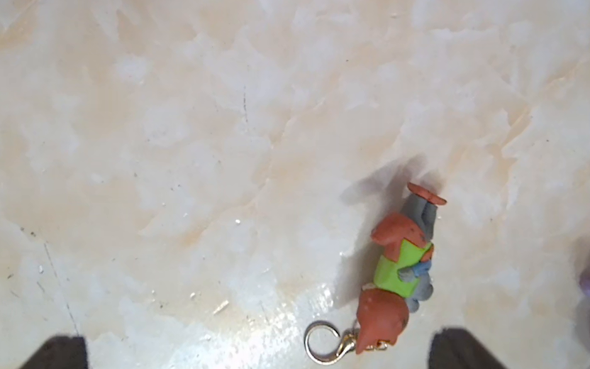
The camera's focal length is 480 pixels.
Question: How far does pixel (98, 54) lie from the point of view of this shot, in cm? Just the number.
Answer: 22.7

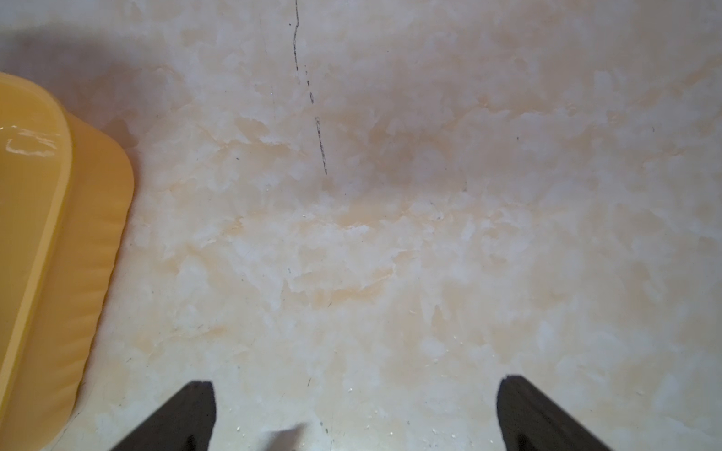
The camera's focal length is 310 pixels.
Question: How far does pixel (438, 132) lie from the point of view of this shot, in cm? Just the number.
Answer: 23.9

